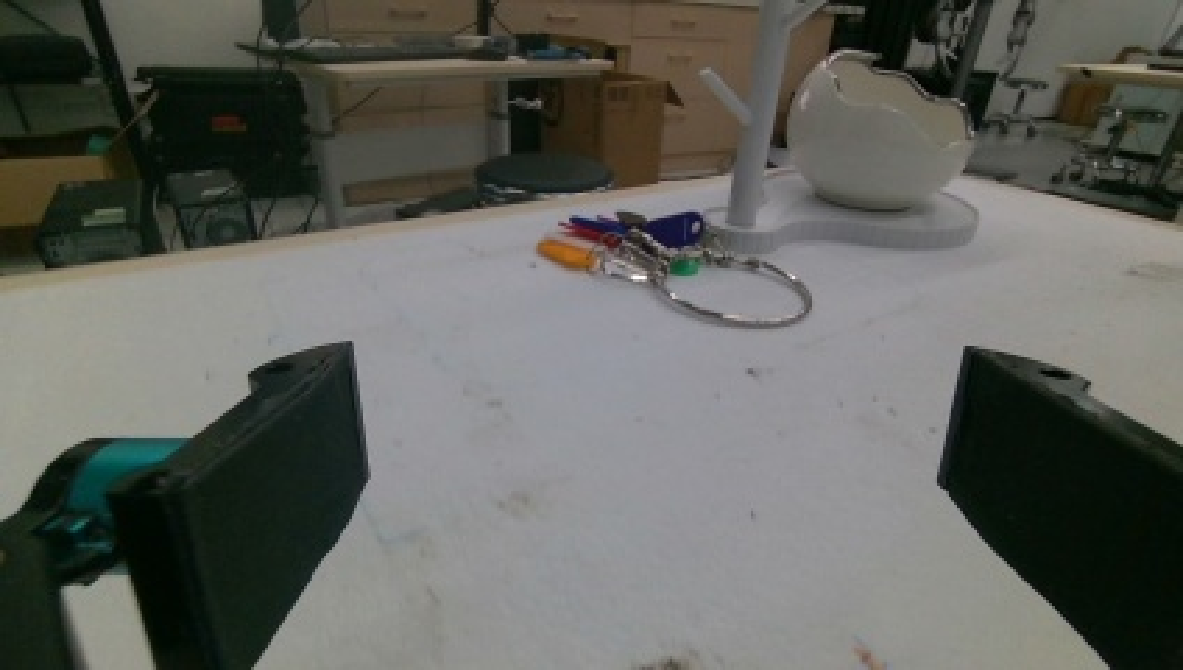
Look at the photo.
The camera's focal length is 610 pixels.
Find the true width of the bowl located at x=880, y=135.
12.4 cm
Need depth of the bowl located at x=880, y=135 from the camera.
41.2 cm
